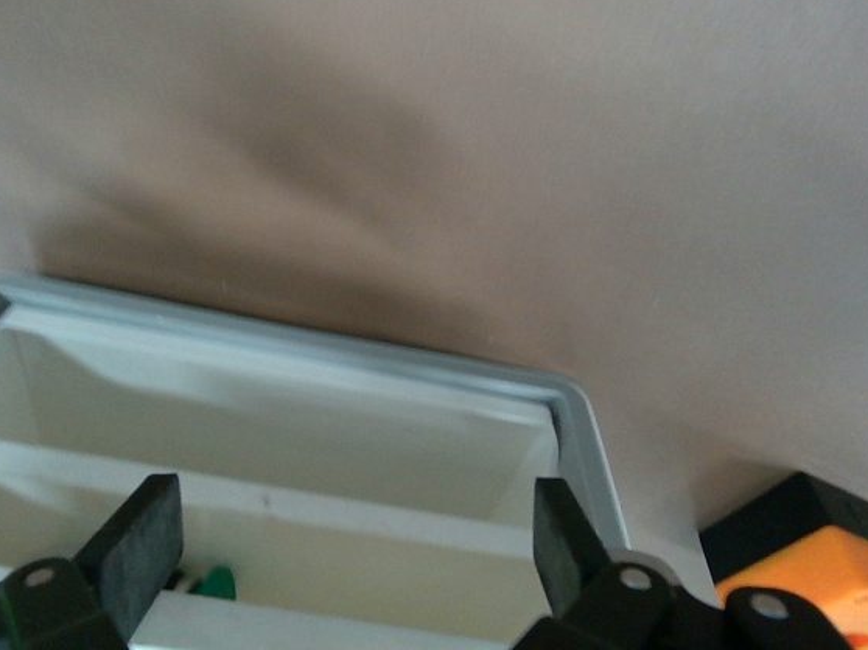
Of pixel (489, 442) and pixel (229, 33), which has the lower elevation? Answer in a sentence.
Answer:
Of pixel (489, 442) and pixel (229, 33), pixel (229, 33) is lower.
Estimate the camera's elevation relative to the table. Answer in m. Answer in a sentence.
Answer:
The lens's height over the table is 0.212 m.
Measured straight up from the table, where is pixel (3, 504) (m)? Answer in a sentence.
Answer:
Relative to the table, the height of pixel (3, 504) is 0.094 m.
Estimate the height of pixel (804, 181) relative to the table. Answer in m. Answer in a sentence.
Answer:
Measured up from the table, pixel (804, 181) is at 0.000 m.
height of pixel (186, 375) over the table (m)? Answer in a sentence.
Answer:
Relative to the table, the height of pixel (186, 375) is 0.023 m.
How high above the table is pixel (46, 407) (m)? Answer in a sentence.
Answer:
Pixel (46, 407) is 0.035 m above the table.
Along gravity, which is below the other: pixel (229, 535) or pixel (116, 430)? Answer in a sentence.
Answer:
The one that's lower is pixel (116, 430).
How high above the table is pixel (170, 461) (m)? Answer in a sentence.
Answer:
Relative to the table, the height of pixel (170, 461) is 0.029 m.
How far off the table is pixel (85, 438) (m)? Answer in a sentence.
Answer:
Measured up from the table, pixel (85, 438) is at 0.034 m.
